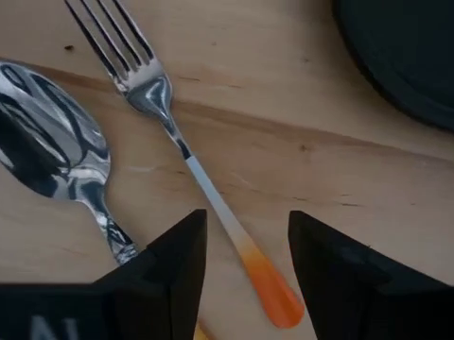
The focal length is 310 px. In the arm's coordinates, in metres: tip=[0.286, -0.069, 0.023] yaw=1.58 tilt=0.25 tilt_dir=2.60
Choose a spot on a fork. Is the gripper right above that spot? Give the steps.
Fork: at (166, 124)
Spot straight below the gripper: (236, 204)
Gap right in the picture ~ -0.031 m
Gap up in the picture ~ 0.036 m
Picture right, in the arm's axes = (cos(yaw), sin(yaw)) = (cos(1.58), sin(1.58)) = (-0.009, 1.000)
Picture up, in the arm's axes = (-sin(yaw), cos(yaw)) = (-1.000, -0.009)
Move = gap right * picture right + gap up * picture up = -0.031 * (-0.009, 1.000) + 0.036 * (-1.000, -0.009) = (-0.036, -0.031) m
New position = tip + move = (0.286, -0.069) + (-0.036, -0.031) = (0.250, -0.100) m
Distance to move = sqrt((-0.036)**2 + (-0.031)**2) = 0.048 m
Lined up (within 0.02 m)? 0.048 >= 0.02, so no
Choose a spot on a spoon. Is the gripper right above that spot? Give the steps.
Spoon: at (43, 142)
Spot straight below the gripper: (236, 204)
Gap right in the picture ~ -0.079 m
Gap up in the picture ~ 0.030 m
Picture right, in the arm's axes = (cos(yaw), sin(yaw)) = (cos(1.58), sin(1.58)) = (-0.009, 1.000)
Picture up, in the arm's axes = (-sin(yaw), cos(yaw)) = (-1.000, -0.009)
Move = gap right * picture right + gap up * picture up = -0.079 * (-0.009, 1.000) + 0.030 * (-1.000, -0.009) = (-0.029, -0.079) m
New position = tip + move = (0.286, -0.069) + (-0.029, -0.079) = (0.257, -0.148) m
Distance to move = sqrt((-0.029)**2 + (-0.079)**2) = 0.084 m
Lined up (within 0.02 m)? 0.084 >= 0.02, so no
